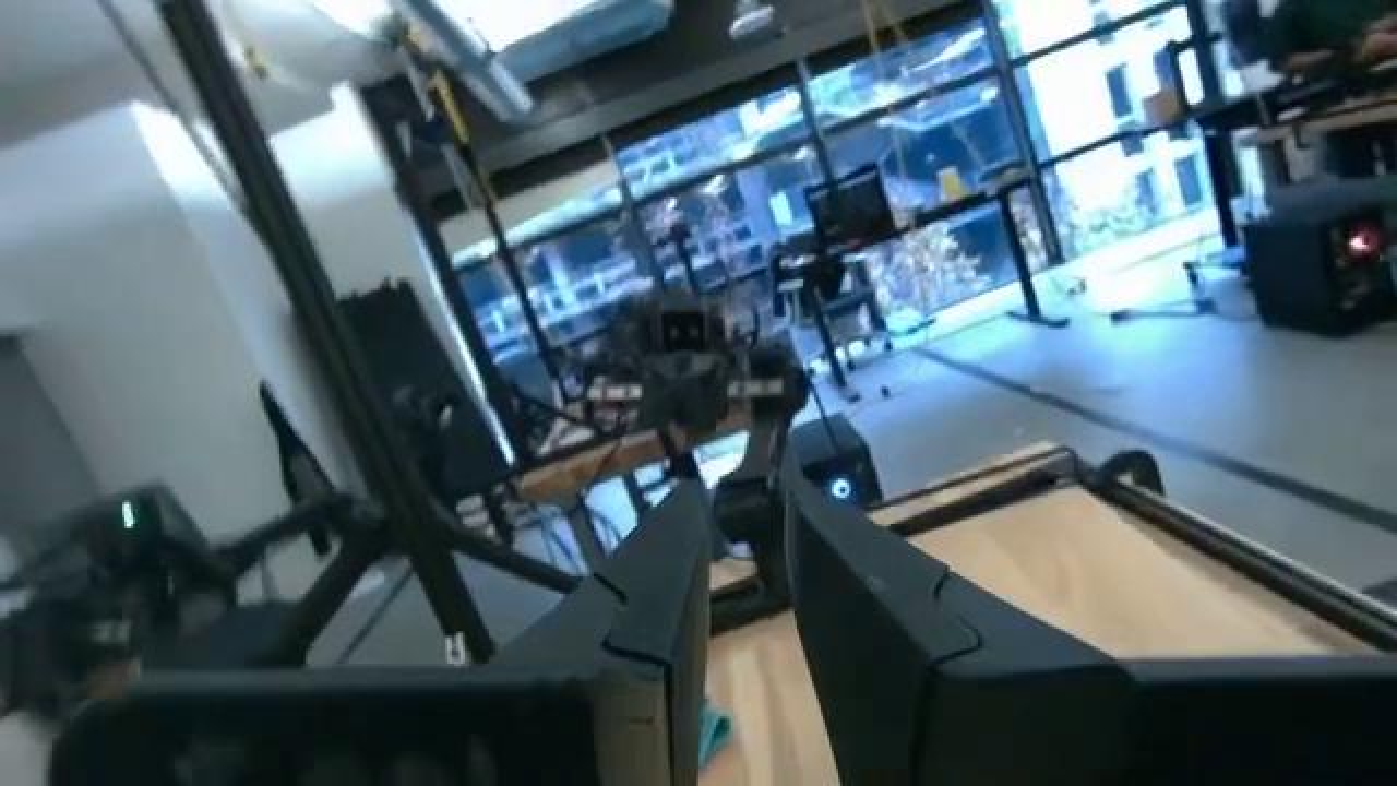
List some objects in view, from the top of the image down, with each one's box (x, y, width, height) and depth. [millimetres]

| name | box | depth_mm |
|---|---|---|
| standing desk | [1235, 61, 162, 127] | 3646 |
| black monitor | [805, 164, 92, 87] | 4711 |
| black computer tower | [1244, 205, 153, 131] | 3178 |
| black monitor | [779, 229, 42, 26] | 4768 |
| black office chair | [768, 236, 109, 155] | 4794 |
| standing desk | [701, 445, 674, 341] | 457 |
| teal cloth | [698, 699, 33, 72] | 638 |

